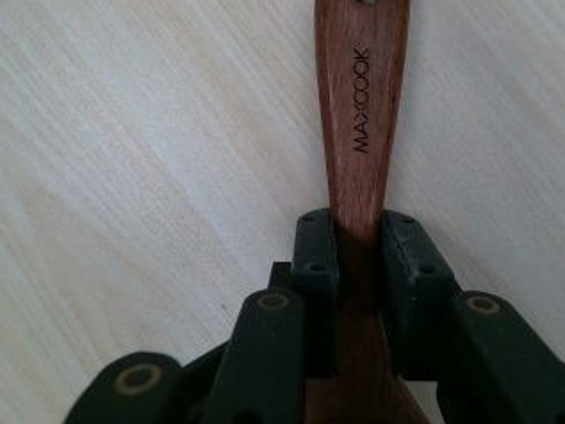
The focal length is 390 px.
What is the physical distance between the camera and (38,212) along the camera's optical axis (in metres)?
0.12

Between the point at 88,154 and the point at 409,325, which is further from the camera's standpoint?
the point at 88,154

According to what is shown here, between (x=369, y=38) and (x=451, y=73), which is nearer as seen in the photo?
(x=369, y=38)

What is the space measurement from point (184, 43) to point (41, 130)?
4.9 centimetres

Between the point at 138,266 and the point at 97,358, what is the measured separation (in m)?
0.03

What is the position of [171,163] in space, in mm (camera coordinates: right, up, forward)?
(-31, 14, 115)

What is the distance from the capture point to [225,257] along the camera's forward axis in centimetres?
11.5

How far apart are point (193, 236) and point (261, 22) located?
6.4cm

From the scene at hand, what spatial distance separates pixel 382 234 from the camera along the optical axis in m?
0.09

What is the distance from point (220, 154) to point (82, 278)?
0.182 ft

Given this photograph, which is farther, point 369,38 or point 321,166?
point 321,166

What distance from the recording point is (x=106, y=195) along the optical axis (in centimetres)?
11.7

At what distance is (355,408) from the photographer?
0.292ft

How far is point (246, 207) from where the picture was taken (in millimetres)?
113

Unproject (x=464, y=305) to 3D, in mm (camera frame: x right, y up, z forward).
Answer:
(31, -16, 64)

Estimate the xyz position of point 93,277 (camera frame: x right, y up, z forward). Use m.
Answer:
(-0.055, -0.019, 0.119)

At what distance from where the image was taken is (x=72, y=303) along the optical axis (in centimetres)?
12.1

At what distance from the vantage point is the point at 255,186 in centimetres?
11.2

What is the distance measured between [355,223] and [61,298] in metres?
0.09

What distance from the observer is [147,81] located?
0.373ft

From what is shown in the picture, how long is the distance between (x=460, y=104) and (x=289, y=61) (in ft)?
0.16
